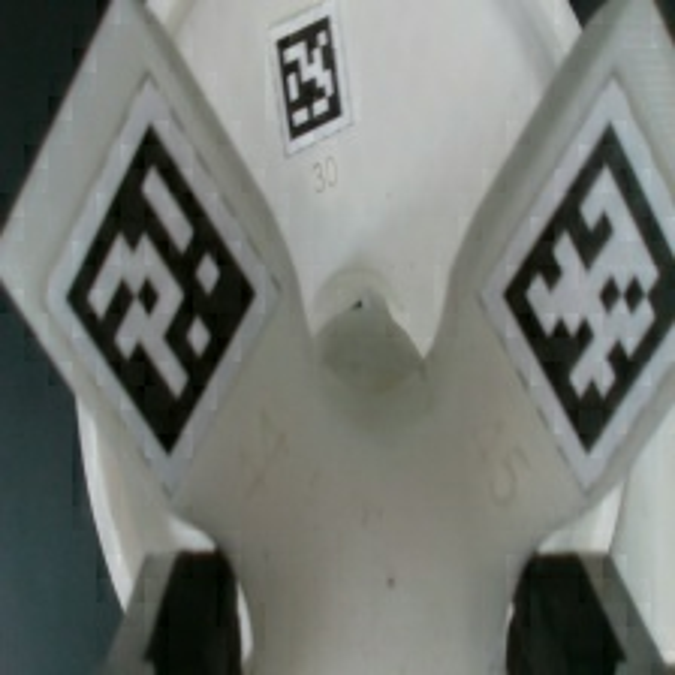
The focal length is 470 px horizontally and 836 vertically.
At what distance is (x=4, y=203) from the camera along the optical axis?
180 millimetres

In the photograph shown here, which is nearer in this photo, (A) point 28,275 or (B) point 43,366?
(A) point 28,275

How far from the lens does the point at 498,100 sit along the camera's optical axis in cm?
17.5

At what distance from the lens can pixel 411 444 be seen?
71mm

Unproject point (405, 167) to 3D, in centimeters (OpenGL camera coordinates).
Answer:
(2.3, 3.4, -17.7)

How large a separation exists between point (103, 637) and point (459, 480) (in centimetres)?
18.1

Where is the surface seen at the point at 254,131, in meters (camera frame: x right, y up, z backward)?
(-0.032, 0.041, -0.174)

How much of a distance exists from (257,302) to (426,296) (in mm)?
124

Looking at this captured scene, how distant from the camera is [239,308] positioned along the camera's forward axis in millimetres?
65

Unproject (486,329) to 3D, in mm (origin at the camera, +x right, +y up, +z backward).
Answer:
(20, 0, -66)

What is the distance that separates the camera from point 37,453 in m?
0.189

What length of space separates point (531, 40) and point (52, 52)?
0.173 meters

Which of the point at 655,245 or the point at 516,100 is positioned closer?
the point at 655,245

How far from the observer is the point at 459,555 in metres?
0.074

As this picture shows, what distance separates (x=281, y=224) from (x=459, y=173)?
0.067 m

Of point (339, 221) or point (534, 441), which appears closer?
point (534, 441)

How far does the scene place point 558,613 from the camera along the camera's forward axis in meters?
0.070

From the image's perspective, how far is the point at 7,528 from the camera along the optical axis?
191 millimetres

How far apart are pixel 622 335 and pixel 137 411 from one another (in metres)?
0.067

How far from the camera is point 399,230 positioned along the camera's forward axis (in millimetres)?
179

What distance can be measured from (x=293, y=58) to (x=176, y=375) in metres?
0.120
